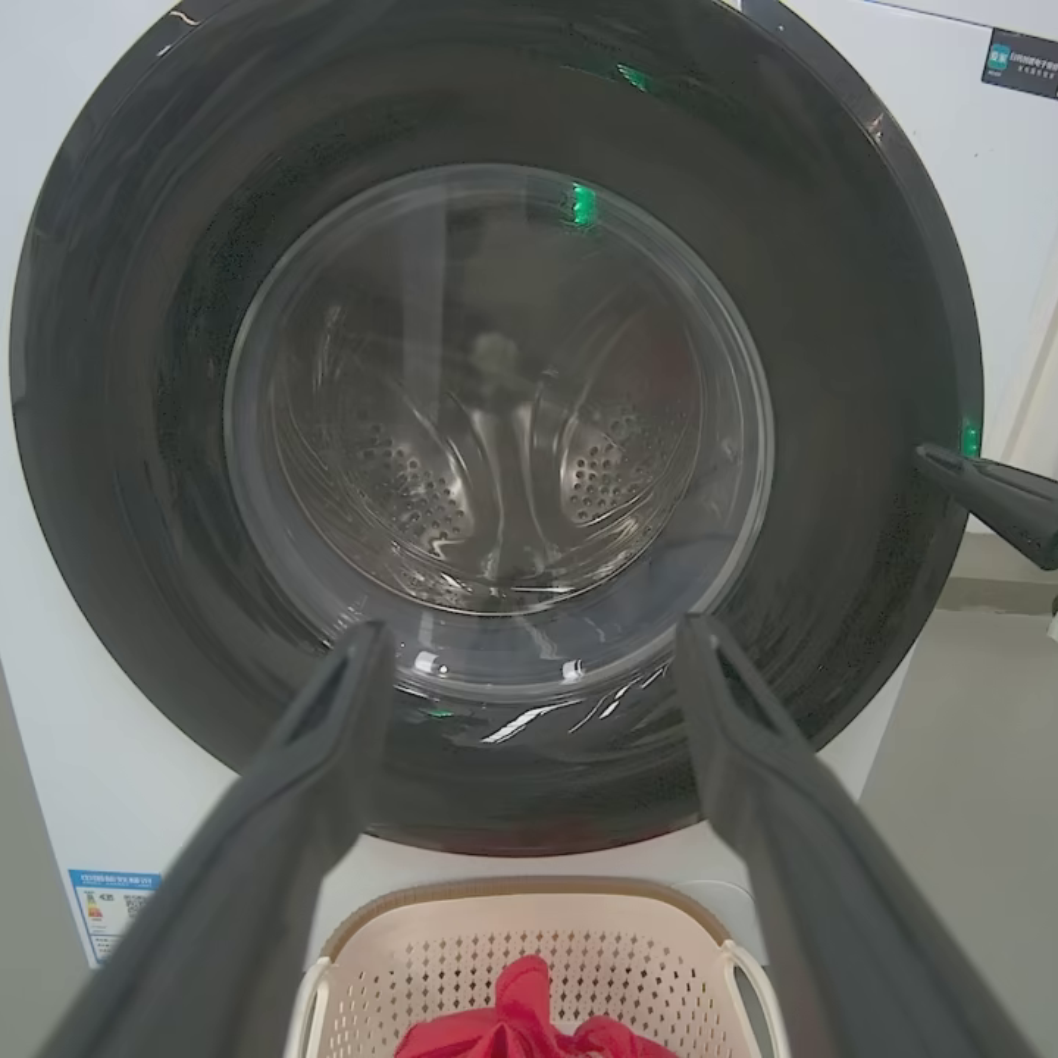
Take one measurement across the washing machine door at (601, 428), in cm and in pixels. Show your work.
Physical span ≈ 46.6 cm
Edge pixels: (15, 428), (972, 428)
Span in pixels = 972 - 15 = 957 px
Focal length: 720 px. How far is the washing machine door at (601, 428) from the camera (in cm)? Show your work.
Depth = focal length · physical span / span in pixels = 720 · 46.6 / 957 = 35.1 cm
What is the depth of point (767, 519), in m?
0.410
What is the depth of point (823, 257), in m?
0.339
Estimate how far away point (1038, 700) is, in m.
1.053
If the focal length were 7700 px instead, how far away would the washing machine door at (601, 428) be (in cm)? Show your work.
Depth = focal length · physical span / span in pixels = 7700 · 46.6 / 957 = 374.9 cm
